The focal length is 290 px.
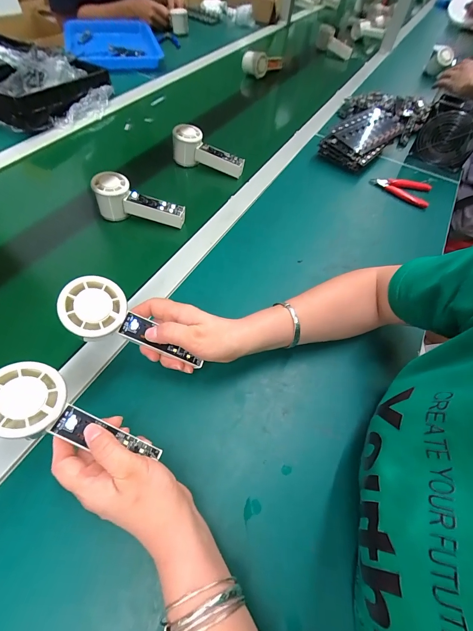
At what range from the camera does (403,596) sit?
0.570ft

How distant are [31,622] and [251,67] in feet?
3.980

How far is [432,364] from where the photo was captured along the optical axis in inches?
10.21

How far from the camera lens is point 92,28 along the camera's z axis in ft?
3.223

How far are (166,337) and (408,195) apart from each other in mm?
588

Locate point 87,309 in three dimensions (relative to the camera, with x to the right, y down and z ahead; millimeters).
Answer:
(-138, -5, 271)

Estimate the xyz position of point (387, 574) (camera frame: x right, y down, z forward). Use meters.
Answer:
(0.095, 0.164, 0.186)

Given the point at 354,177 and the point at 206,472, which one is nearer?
the point at 206,472

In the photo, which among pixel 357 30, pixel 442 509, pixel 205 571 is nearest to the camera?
pixel 442 509

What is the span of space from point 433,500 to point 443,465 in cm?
2.5

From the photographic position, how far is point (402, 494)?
0.673 ft

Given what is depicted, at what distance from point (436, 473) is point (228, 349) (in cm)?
19.3

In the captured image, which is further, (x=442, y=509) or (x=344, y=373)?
(x=344, y=373)

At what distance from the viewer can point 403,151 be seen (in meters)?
0.712

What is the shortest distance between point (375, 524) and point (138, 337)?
253mm

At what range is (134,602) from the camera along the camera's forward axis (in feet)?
0.831

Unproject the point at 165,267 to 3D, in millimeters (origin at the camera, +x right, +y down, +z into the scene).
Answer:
(-109, -74, 449)

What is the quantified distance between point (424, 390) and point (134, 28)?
1.428 meters

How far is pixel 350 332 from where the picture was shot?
38.3cm

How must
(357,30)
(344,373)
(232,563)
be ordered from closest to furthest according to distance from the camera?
(232,563) < (344,373) < (357,30)

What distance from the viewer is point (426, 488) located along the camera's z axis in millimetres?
198

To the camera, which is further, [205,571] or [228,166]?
[228,166]

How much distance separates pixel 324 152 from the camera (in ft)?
2.133
